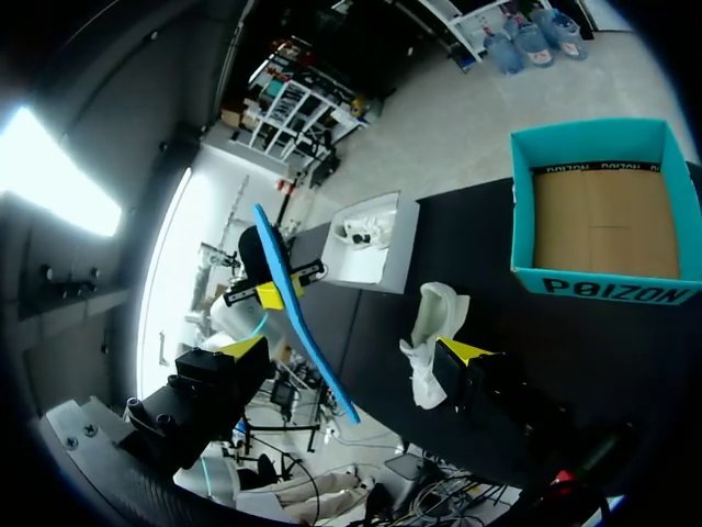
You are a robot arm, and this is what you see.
Pixel (517, 221) lies at roughly 302mm from the camera.
Seen from the camera, pixel (312, 233) lies at a depth of 1375mm.
The estimated depth of pixel (411, 177) from the camera is 2013mm.
The segment joining pixel (474, 437) and pixel (517, 221) has a length of 446mm.
